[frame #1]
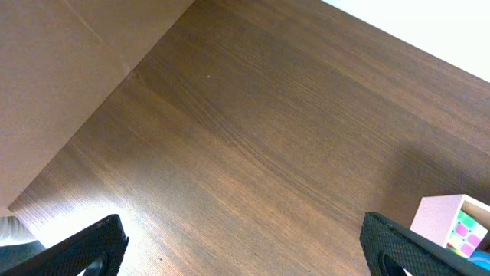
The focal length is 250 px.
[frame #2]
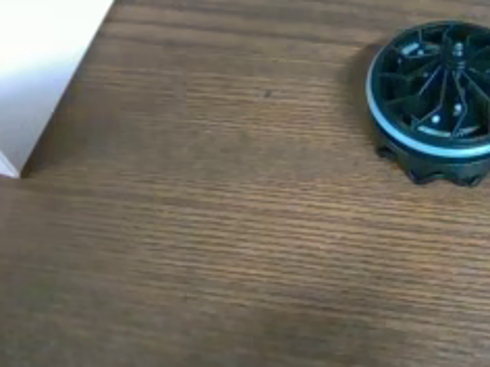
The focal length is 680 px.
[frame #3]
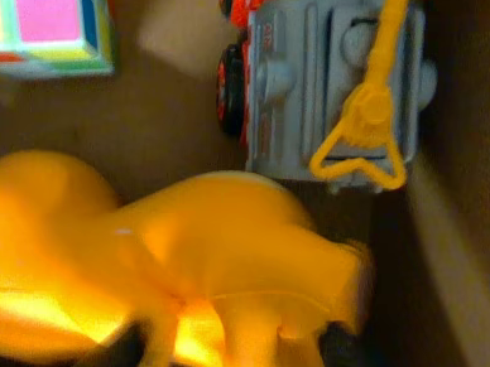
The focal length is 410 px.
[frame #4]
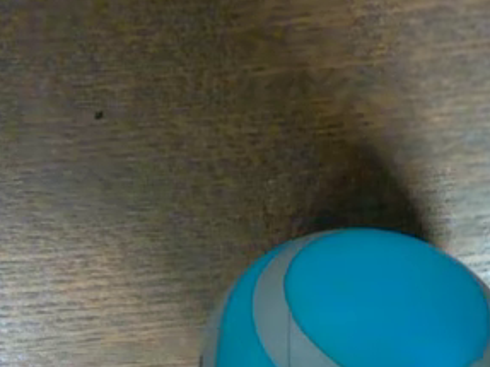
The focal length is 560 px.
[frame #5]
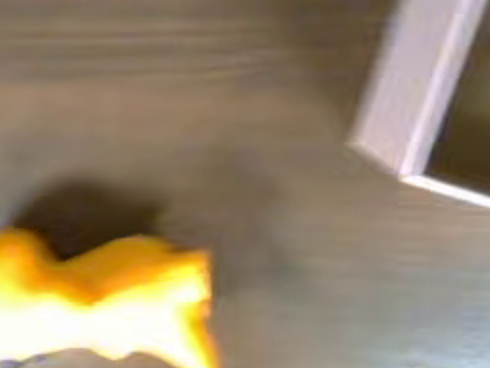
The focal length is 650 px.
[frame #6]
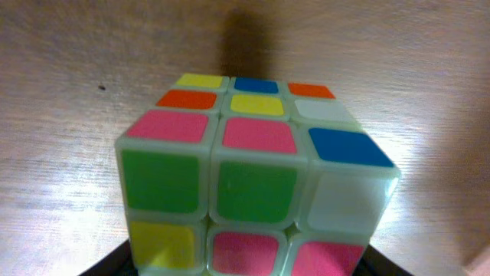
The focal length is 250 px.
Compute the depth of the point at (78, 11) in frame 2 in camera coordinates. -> Depth: 255mm.
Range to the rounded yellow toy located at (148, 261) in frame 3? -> I'd estimate 110mm.
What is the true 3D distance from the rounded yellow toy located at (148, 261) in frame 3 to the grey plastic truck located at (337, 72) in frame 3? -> Estimated: 71mm.
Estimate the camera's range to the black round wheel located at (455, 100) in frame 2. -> About 200mm from the camera.
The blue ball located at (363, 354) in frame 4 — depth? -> The camera is 77mm from the blue ball located at (363, 354) in frame 4.
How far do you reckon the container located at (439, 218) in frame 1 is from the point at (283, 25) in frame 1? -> Best guess: 500mm.
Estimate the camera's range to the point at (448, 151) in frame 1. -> The point at (448, 151) in frame 1 sits about 484mm away.
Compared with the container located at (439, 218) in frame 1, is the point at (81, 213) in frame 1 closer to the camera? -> No
